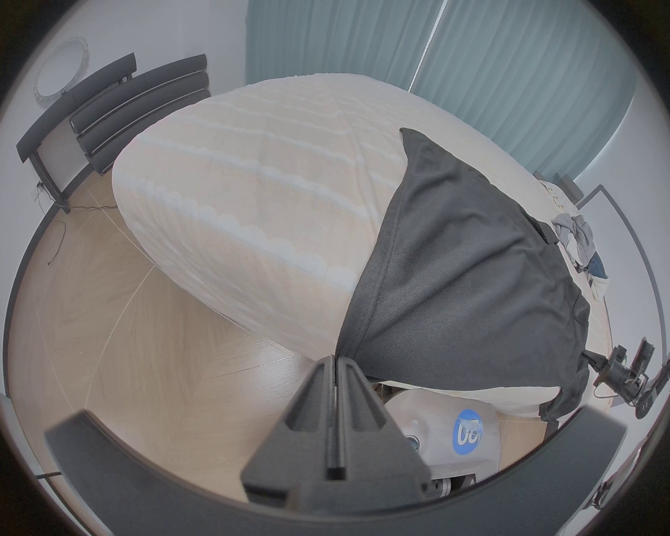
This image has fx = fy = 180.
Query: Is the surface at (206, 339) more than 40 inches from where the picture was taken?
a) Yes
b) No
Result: b)
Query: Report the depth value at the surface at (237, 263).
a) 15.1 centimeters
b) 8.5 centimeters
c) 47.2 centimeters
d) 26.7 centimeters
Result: a)
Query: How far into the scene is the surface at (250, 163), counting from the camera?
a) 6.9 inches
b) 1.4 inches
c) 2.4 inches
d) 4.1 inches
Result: a)
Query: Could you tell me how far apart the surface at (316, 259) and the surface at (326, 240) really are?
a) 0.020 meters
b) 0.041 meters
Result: a)
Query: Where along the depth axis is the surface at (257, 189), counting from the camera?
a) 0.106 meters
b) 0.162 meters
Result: b)
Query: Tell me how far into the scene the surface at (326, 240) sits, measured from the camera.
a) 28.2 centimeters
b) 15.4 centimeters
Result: b)
